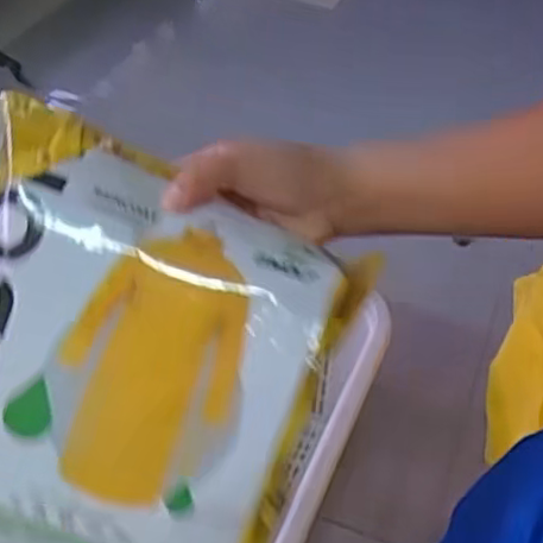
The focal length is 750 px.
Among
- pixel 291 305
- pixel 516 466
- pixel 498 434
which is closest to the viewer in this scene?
pixel 291 305

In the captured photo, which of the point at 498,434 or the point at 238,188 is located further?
the point at 498,434

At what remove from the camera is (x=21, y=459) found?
18.33 inches

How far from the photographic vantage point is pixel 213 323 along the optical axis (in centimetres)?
44.0

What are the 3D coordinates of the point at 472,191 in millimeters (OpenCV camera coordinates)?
(121, -48, 441)

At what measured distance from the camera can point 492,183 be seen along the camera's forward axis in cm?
43.5

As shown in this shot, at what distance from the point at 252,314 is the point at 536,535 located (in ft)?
0.661

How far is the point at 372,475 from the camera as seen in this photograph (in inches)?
61.36

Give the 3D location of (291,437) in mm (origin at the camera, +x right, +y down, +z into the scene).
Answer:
(14, 96, 453)

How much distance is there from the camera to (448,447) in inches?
61.98

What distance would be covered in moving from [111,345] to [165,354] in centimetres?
3.0

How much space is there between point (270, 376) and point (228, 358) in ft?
0.084

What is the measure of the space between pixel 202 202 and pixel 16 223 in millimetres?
102

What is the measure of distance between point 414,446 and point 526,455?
3.622 feet

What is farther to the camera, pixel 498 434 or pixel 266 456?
pixel 498 434

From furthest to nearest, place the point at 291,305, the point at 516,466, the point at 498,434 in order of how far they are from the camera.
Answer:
the point at 498,434, the point at 516,466, the point at 291,305

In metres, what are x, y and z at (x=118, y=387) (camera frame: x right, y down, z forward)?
(-0.084, 0.064, 0.453)

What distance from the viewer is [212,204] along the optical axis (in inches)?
18.00

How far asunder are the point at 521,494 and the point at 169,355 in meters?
0.227

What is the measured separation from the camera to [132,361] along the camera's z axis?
448 millimetres

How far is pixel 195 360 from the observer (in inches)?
17.63

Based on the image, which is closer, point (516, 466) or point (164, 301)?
point (164, 301)

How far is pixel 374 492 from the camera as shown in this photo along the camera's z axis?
1575 millimetres
